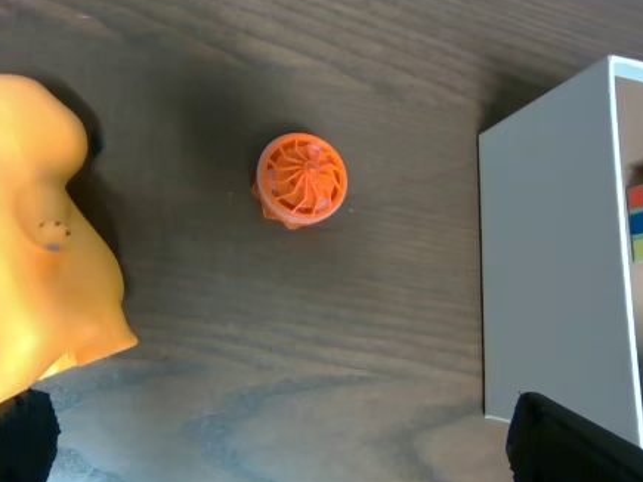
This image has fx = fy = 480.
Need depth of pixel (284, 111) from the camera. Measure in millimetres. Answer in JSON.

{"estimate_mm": 298}

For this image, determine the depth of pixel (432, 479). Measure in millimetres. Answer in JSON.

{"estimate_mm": 285}

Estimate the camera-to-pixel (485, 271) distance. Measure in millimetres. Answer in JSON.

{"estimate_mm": 320}

